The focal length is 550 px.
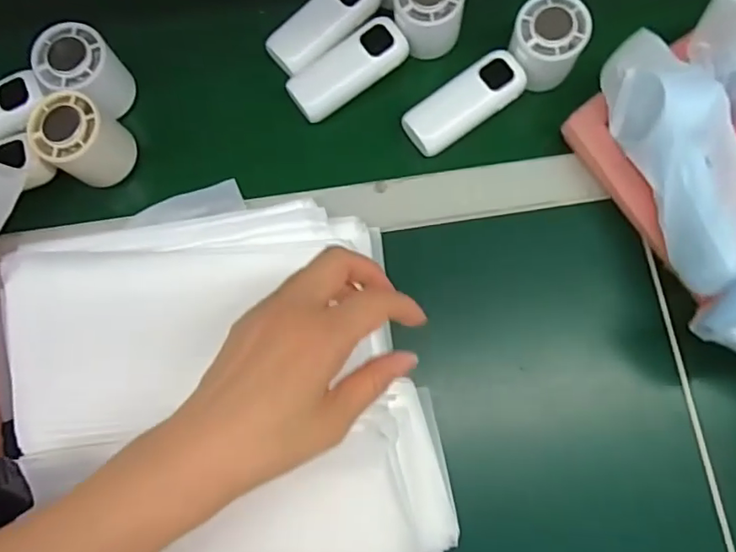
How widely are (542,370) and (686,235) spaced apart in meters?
0.139

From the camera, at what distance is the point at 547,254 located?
441 mm

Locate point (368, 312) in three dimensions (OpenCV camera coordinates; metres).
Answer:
(0.000, 0.018, 0.268)

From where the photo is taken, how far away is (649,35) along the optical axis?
1.323ft

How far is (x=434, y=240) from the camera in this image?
17.17 inches

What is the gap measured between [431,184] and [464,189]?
0.090 ft

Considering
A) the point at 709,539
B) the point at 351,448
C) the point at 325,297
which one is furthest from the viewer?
the point at 709,539

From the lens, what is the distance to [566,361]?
43.0cm

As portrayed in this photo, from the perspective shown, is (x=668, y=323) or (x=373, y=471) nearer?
(x=373, y=471)

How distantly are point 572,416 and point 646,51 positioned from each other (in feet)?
0.890

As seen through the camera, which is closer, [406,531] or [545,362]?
[406,531]

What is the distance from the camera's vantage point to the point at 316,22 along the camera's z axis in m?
0.439

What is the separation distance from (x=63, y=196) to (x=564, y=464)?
1.434 feet

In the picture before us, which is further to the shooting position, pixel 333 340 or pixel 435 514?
pixel 435 514

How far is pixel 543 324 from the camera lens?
0.437 meters

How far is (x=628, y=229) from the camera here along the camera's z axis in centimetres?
43.6

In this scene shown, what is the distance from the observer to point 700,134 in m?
0.374

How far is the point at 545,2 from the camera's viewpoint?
0.419 metres

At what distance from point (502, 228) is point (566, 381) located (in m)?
0.128

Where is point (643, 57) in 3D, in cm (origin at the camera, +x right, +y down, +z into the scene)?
(19.5, -15.4, 39.4)

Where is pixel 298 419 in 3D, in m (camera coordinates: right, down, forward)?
(-0.031, 0.063, 0.242)

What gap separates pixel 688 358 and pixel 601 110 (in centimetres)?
19.7

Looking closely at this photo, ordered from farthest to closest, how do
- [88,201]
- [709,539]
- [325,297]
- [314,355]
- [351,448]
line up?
[88,201] → [709,539] → [351,448] → [325,297] → [314,355]
